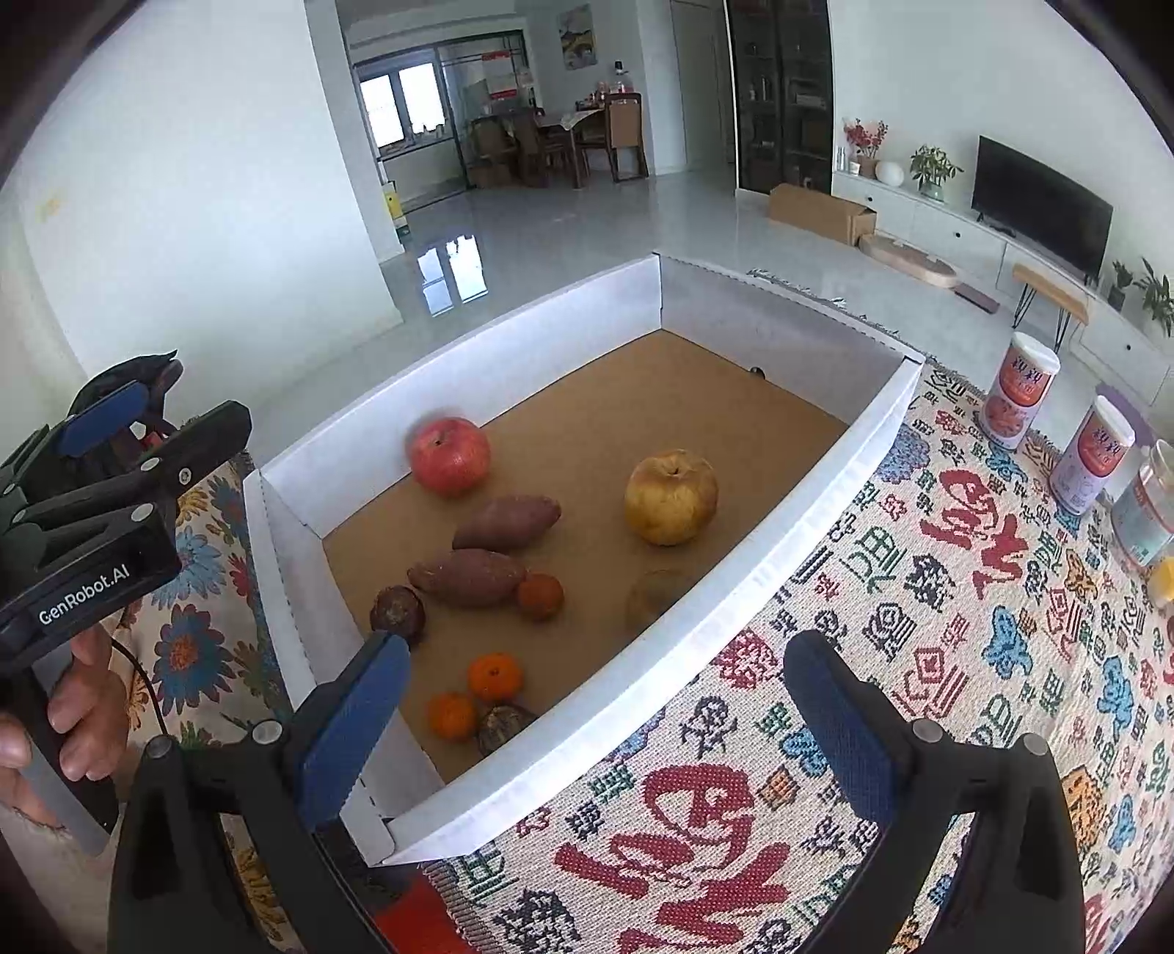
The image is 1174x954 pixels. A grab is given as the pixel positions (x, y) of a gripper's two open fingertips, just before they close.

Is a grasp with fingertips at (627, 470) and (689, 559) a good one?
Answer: Yes

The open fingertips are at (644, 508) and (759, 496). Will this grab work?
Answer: No

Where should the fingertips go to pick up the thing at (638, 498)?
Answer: [[611, 502], [729, 506]]

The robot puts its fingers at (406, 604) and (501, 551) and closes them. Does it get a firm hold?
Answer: No

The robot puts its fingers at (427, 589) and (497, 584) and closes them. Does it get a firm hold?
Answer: No

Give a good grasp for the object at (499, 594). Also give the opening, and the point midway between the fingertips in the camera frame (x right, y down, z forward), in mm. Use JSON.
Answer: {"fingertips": [[450, 633], [537, 557]], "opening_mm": 82, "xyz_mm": [-69, 62, 303]}

